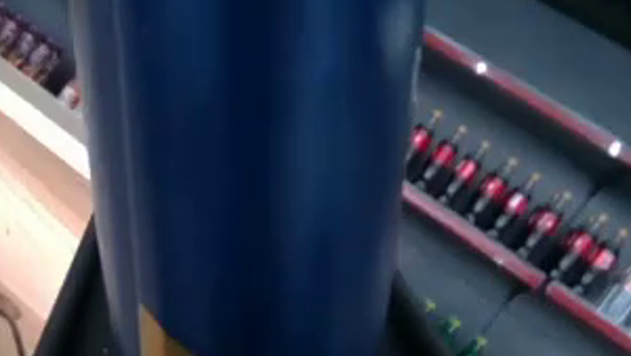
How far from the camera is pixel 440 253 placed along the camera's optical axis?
216.9 centimetres

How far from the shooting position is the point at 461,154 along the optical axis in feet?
6.662

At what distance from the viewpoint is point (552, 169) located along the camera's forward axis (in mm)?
2047

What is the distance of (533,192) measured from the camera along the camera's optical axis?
2.027 m

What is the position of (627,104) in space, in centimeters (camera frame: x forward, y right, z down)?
(214.0, 85.1, -20.1)

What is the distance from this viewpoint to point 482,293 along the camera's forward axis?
2.137m

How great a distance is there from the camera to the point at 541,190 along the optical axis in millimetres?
2036

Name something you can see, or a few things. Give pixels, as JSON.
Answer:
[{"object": "pouch", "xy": [242, 148]}]

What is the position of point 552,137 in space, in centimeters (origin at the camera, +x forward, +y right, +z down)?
(204.9, 62.8, -10.4)

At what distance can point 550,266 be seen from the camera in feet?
6.479

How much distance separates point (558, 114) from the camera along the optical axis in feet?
6.497
